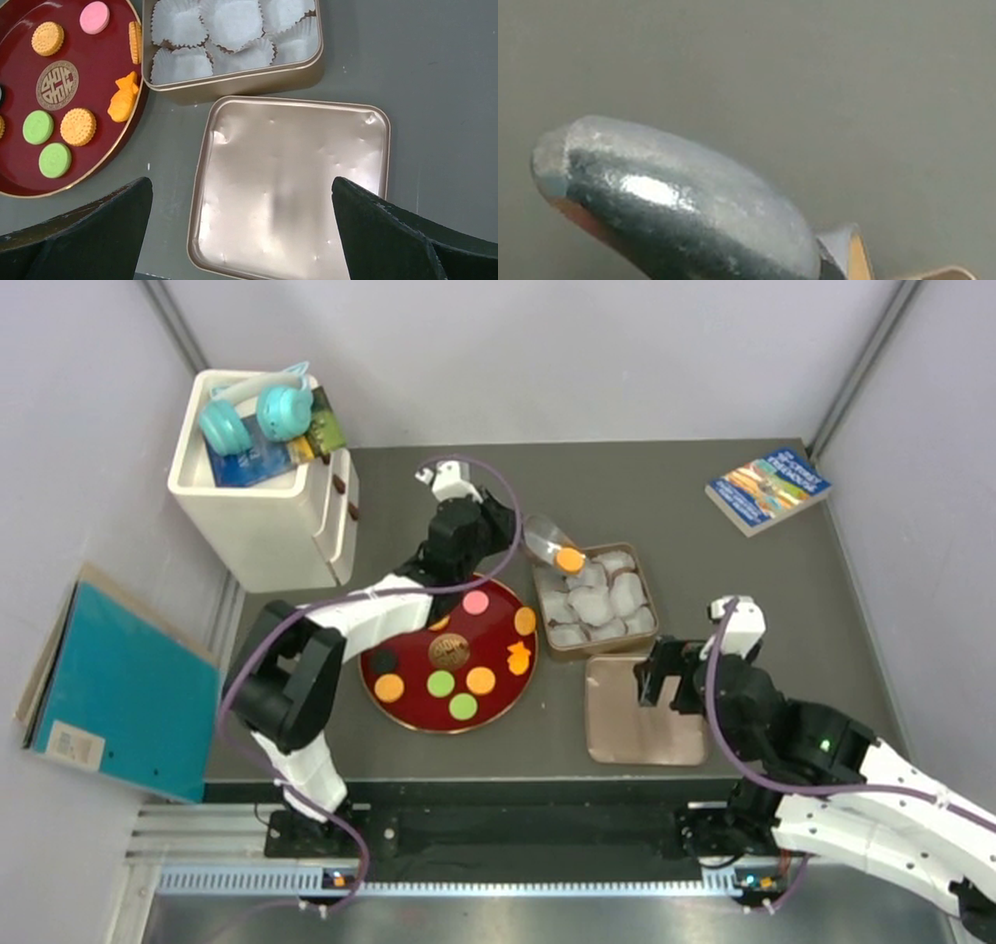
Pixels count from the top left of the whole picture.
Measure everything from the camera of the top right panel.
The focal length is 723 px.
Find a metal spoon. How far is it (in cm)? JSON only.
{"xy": [674, 208], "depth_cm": 8.6}
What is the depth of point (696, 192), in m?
0.089
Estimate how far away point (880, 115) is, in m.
0.436
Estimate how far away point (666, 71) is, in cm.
35.3
